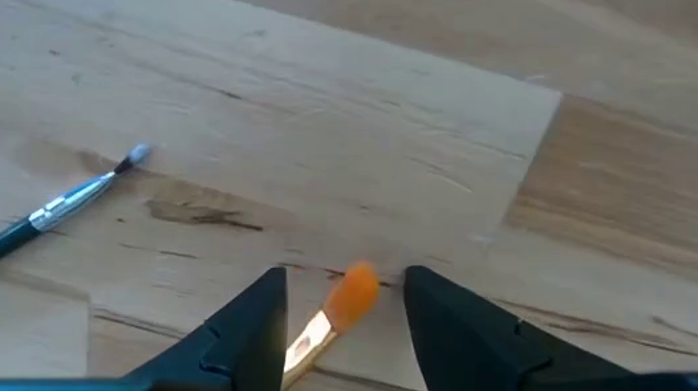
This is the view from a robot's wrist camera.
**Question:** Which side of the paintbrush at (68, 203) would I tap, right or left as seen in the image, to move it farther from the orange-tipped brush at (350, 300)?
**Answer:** right

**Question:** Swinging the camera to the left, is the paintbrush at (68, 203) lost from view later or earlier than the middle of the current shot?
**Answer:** later

